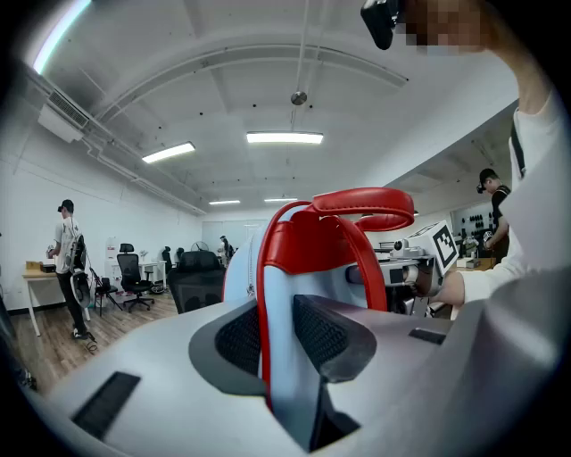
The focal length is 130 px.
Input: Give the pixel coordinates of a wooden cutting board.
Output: not in the image
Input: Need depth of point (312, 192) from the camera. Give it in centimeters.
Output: 593 centimetres
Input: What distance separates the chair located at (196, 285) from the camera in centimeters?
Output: 99 centimetres
